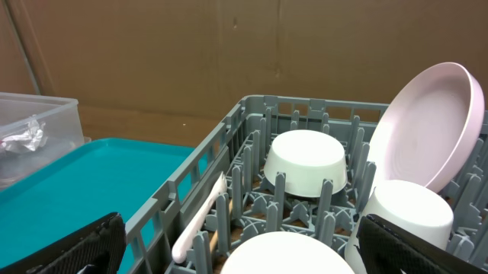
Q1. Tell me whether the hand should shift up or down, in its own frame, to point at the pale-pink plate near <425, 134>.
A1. To aim directly at the pale-pink plate near <425, 134>, the end effector must shift, in its own frame, down.

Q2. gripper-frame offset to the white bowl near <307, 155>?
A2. Using the gripper's own axes, the move from the fingertips to the white bowl near <307, 155> is 0.083 metres to the right, 0.084 metres down and 0.207 metres forward.

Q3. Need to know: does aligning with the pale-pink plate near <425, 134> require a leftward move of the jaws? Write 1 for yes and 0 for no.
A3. 0

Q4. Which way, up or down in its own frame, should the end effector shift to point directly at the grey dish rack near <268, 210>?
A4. To aim directly at the grey dish rack near <268, 210>, the end effector must shift, in its own frame, down.

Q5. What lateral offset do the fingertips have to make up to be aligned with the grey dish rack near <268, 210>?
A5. Approximately 0.025 metres to the right.

